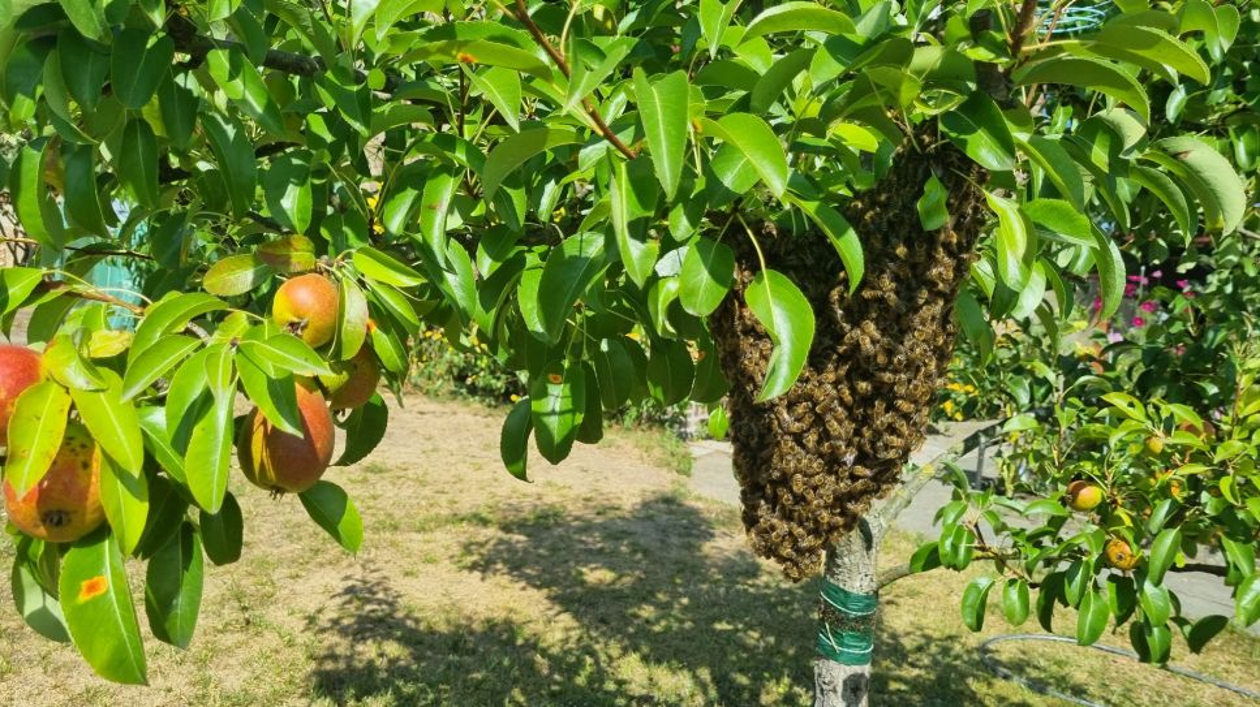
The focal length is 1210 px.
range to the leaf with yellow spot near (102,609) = 60.2 centimetres
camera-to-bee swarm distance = 78.0 centimetres
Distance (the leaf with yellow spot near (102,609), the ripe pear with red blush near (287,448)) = 13.6 centimetres
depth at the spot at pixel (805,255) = 76.7 centimetres
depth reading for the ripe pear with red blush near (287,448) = 69.6 centimetres
